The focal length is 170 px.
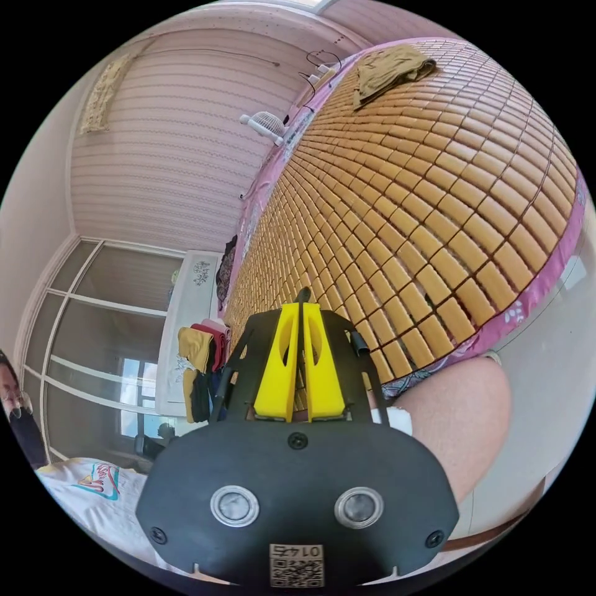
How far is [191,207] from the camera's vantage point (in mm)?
1544

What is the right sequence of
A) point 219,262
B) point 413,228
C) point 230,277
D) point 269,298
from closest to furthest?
point 413,228 → point 269,298 → point 230,277 → point 219,262

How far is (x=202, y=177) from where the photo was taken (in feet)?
4.376

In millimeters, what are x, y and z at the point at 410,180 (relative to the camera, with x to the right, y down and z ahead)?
(143, -160, 162)

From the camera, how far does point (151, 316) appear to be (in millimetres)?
1417

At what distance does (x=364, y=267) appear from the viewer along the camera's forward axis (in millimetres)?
232

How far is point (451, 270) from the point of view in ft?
0.422

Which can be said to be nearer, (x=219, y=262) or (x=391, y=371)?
(x=391, y=371)

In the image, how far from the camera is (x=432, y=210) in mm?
144

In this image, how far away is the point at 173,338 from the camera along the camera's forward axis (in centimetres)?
132.0

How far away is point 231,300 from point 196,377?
561 millimetres

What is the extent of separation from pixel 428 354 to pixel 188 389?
114.6cm

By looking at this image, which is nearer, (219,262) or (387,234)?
(387,234)

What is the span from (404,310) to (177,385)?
5.318 feet

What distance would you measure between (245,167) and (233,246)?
85.8 cm

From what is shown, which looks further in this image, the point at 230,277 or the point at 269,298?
the point at 230,277

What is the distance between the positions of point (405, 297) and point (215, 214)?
2160 mm

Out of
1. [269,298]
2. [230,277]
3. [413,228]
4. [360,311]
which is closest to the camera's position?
[413,228]

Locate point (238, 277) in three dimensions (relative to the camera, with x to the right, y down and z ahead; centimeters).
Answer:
(-40.1, -17.3, 107.8)

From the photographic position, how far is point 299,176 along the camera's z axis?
0.476 metres

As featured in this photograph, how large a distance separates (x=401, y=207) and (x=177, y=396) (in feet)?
5.532

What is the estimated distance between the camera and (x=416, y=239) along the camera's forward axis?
16.4 cm

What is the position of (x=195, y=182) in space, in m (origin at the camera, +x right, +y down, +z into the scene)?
(-1.084, -1.265, 1.342)
